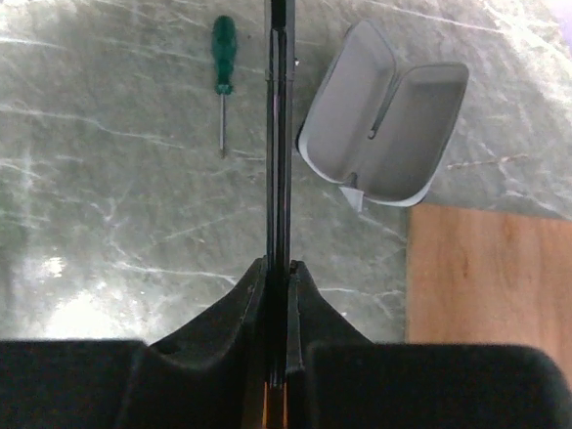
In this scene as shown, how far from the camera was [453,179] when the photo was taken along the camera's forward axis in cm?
46.8

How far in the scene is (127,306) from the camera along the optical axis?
0.397 meters

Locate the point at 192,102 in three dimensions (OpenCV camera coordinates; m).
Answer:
(-0.100, -0.120, 0.456)

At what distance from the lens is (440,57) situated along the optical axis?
50.9 centimetres

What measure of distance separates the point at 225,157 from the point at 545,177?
0.366 metres

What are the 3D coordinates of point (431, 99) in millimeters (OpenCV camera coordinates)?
(158, -125, 455)

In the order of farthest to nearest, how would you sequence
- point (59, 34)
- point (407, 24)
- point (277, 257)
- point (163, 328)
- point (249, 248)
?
point (407, 24) > point (59, 34) > point (249, 248) > point (163, 328) > point (277, 257)

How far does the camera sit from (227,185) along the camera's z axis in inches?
17.21

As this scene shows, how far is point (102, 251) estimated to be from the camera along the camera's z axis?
1.335 feet

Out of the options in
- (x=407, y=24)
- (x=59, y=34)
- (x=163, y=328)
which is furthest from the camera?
(x=407, y=24)

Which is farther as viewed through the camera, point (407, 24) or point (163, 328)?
point (407, 24)

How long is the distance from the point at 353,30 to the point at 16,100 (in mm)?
352

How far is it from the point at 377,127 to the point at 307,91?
0.088 metres

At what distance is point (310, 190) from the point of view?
1.463 ft

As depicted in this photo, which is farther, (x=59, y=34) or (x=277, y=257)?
(x=59, y=34)

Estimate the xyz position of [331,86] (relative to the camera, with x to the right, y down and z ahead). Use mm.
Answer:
(46, -128, 423)

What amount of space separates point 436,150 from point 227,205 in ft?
0.712

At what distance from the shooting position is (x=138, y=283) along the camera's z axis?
40.3cm

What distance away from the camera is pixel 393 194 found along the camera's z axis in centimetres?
41.8

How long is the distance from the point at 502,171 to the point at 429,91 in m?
0.125

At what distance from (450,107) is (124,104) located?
1.116 feet

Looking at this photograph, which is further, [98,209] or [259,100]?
[259,100]

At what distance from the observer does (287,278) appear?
0.121 m
